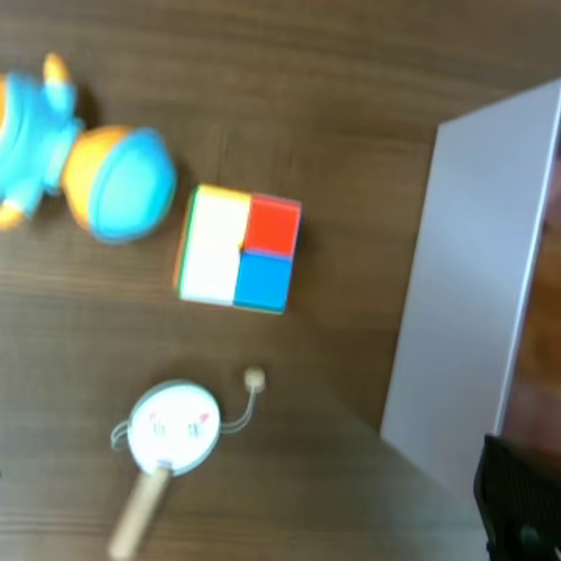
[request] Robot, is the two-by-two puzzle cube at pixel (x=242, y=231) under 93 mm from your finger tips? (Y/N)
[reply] N.
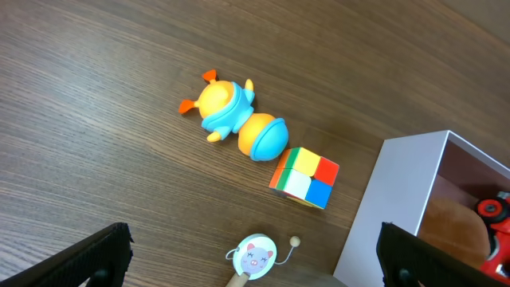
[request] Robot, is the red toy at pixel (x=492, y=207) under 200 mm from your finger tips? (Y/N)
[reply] N.
